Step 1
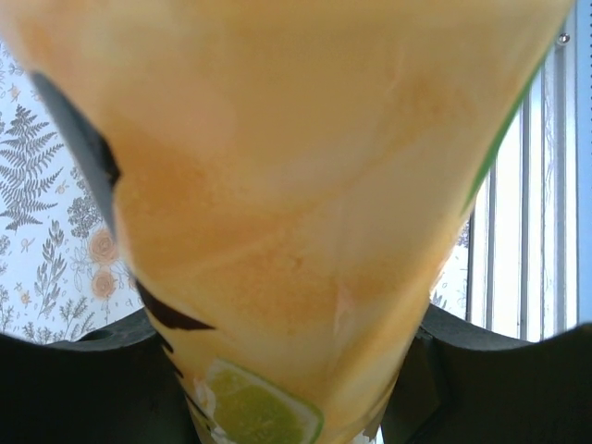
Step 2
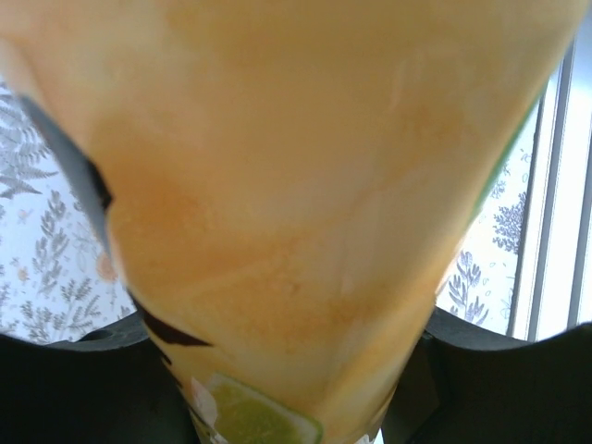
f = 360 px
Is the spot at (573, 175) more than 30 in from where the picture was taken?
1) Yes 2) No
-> 2
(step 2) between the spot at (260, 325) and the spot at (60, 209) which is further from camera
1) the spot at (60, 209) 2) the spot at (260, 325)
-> 1
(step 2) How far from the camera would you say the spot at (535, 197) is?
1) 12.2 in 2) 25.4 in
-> 1
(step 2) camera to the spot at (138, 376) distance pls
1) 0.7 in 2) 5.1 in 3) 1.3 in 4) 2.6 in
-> 4
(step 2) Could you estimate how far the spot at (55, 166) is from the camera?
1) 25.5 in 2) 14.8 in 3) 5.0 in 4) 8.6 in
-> 2
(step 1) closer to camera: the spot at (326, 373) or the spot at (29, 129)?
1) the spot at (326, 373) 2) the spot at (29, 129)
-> 1
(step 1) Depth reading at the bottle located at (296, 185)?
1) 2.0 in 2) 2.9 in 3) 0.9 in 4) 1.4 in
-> 1
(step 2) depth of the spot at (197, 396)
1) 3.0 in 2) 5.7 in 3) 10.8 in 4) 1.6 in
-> 1
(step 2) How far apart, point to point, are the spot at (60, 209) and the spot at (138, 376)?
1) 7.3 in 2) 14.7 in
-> 2
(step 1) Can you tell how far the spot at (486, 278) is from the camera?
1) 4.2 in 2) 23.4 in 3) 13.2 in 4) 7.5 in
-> 3
